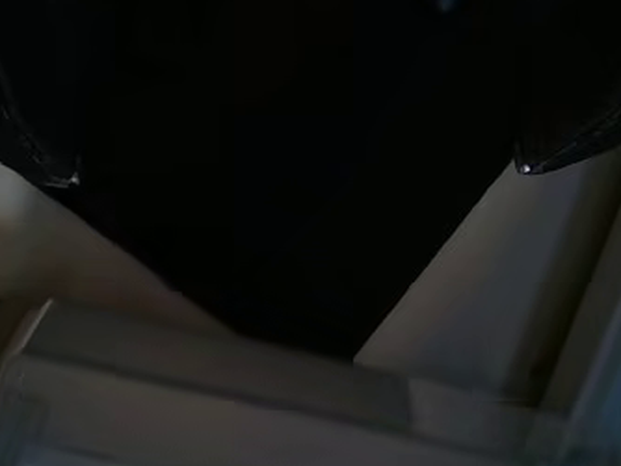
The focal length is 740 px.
more remote of the point at x=612, y=75 and the point at x=428, y=236: The point at x=428, y=236.
estimated depth of the point at x=132, y=294: 71 cm.
the point at x=41, y=290 depth value: 69 cm.
